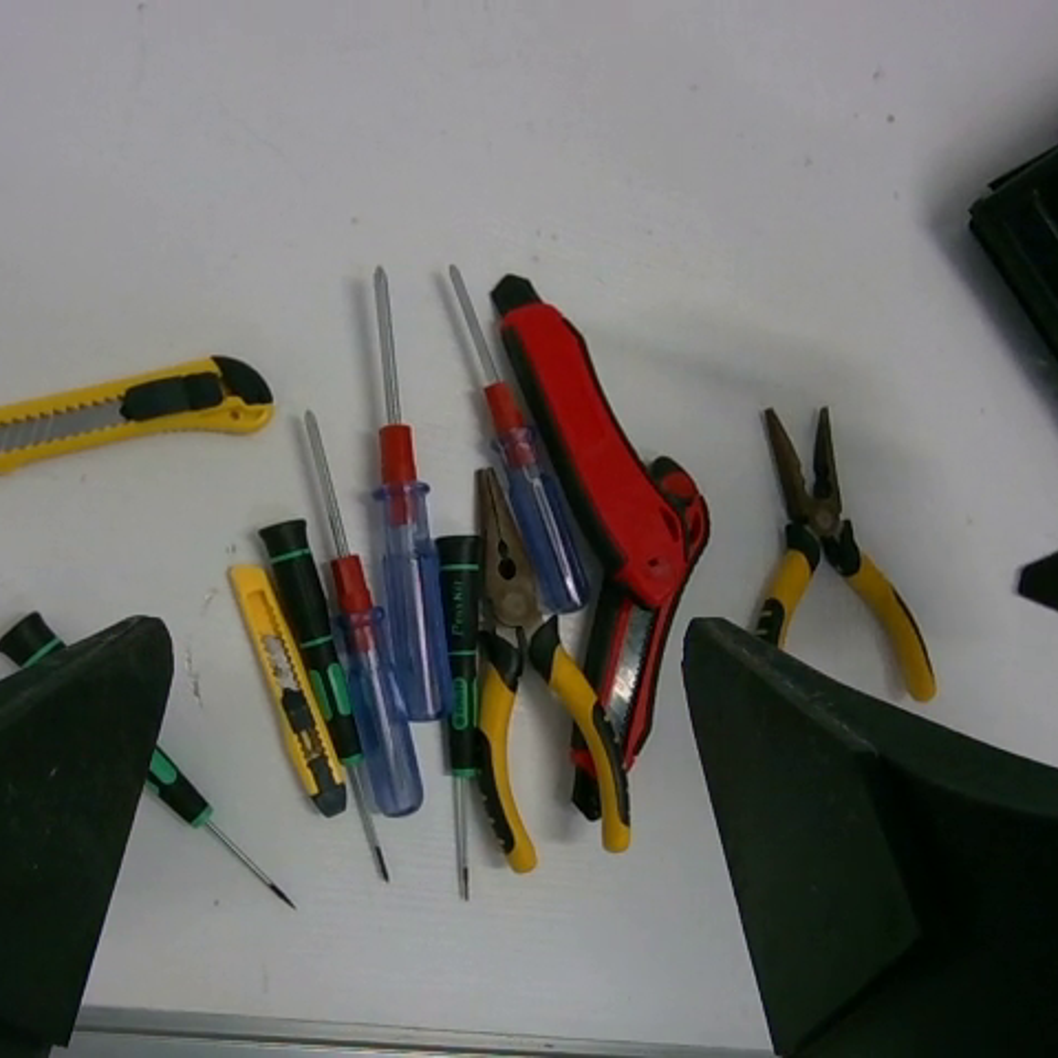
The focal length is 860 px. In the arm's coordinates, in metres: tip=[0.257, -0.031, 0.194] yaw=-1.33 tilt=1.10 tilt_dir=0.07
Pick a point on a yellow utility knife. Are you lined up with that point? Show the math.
Yellow utility knife: pixel (219, 395)
Going straight down, the gripper lands at: (289, 673)
Error right in the picture ≈ -0.031 m
Error up in the picture ≈ 0.103 m
Picture right, in the arm's axes = (cos(yaw), sin(yaw)) = (cos(-1.33), sin(-1.33)) = (0.238, -0.971)
Picture up, in the arm's axes = (-sin(yaw), cos(yaw)) = (0.971, 0.238)
Move = error right * picture right + error up * picture up = -0.031 * (0.238, -0.971) + 0.103 * (0.971, 0.238) = (0.093, 0.055) m
Goal = tip + move = (0.257, -0.031) + (0.093, 0.055) = (0.350, 0.024) m
Distance to move = sqrt(0.093^2 + 0.055^2) = 0.108 m
Lined up (within 0.02 m)? 0.108 >= 0.02, so no
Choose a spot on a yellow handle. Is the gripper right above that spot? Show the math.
Yellow handle: pixel (876, 589)
Going straight down, the gripper lands at: (289, 673)
Error right in the picture ≈ 0.279 m
Error up in the picture ≈ 0.039 m
Picture right, in the arm's axes = (cos(yaw), sin(yaw)) = (cos(-1.33), sin(-1.33)) = (0.238, -0.971)
Picture up, in the arm's axes = (-sin(yaw), cos(yaw)) = (0.971, 0.238)
Move = error right * picture right + error up * picture up = 0.279 * (0.238, -0.971) + 0.039 * (0.971, 0.238) = (0.104, -0.262) m
Goal = tip + move = (0.257, -0.031) + (0.104, -0.262) = (0.361, -0.293) m
Distance to move = sqrt(0.104^2 + (-0.262)^2) = 0.282 m
Lined up (within 0.02 m)? 0.282 >= 0.02, so no
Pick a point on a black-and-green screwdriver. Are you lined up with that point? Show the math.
Black-and-green screwdriver: pixel (27, 640)
Going straight down, the gripper lands at: (289, 673)
Error right in the picture ≈ -0.091 m
Error up in the picture ≈ 0.010 m
Picture right, in the arm's axes = (cos(yaw), sin(yaw)) = (cos(-1.33), sin(-1.33)) = (0.238, -0.971)
Picture up, in the arm's axes = (-sin(yaw), cos(yaw)) = (0.971, 0.238)
Move = error right * picture right + error up * picture up = -0.091 * (0.238, -0.971) + 0.010 * (0.971, 0.238) = (-0.012, 0.091) m
Goal = tip + move = (0.257, -0.031) + (-0.012, 0.091) = (0.245, 0.060) m
Distance to move = sqrt((-0.012)^2 + 0.091^2) = 0.092 m
Lined up (within 0.02 m)? 0.092 >= 0.02, so no
